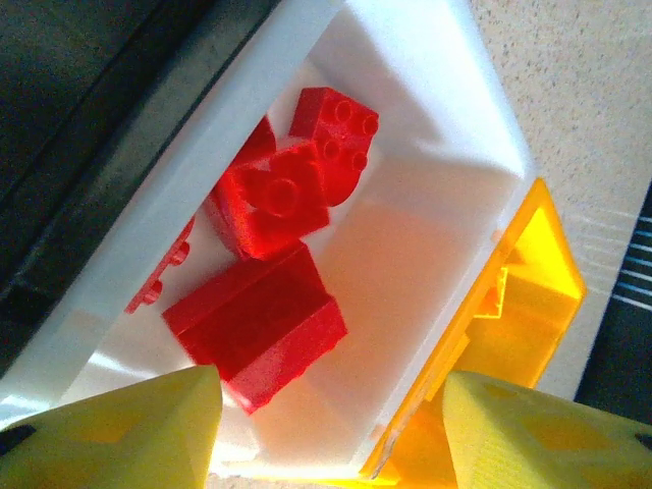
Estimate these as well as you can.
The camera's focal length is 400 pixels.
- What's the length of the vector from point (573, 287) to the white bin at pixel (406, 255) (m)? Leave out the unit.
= 0.119
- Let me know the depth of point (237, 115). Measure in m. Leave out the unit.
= 0.084
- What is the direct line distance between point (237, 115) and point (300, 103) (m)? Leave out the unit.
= 0.092
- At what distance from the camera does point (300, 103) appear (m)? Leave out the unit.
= 0.170
